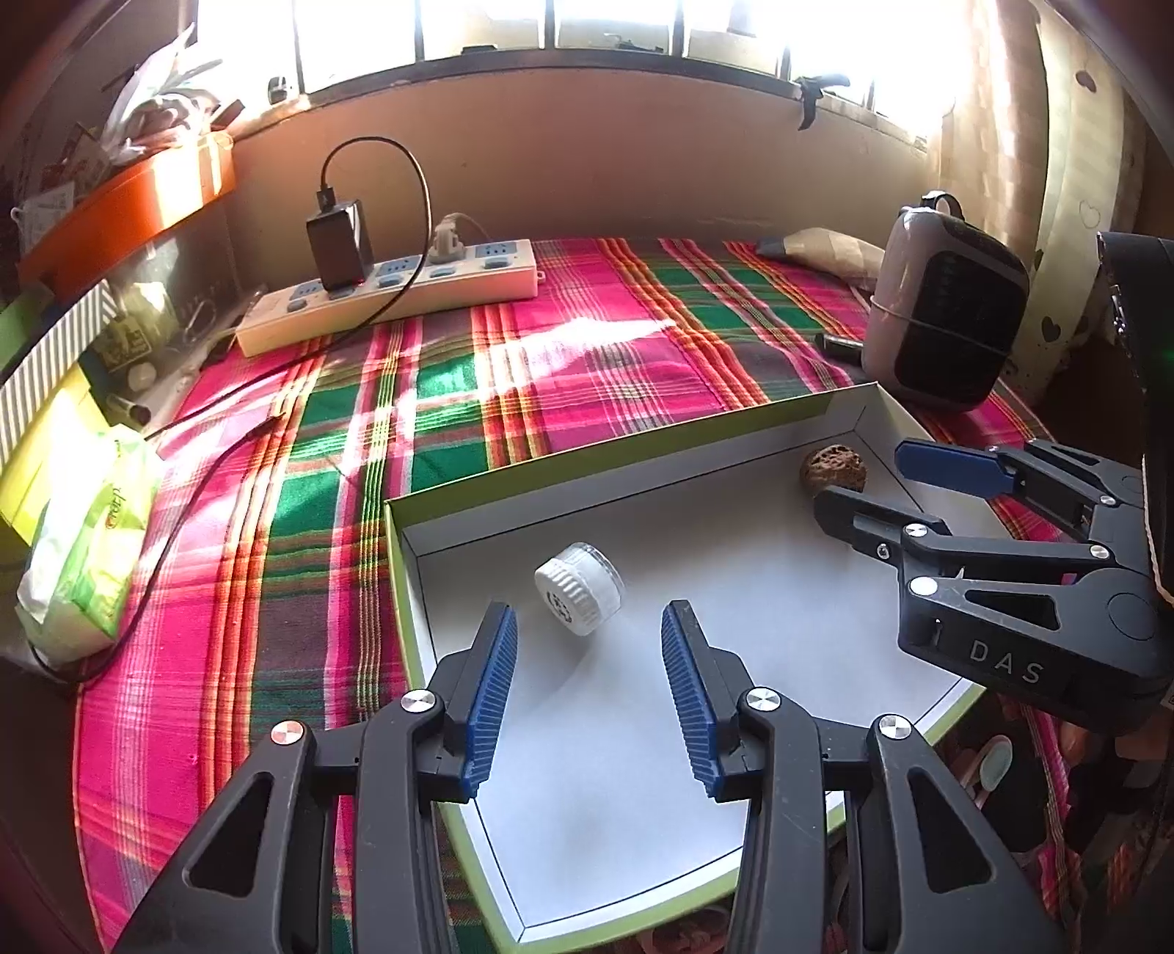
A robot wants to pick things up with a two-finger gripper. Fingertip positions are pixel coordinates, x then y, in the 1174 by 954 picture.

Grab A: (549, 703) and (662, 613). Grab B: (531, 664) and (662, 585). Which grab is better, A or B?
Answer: B

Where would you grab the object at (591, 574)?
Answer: [[533, 637], [628, 569]]

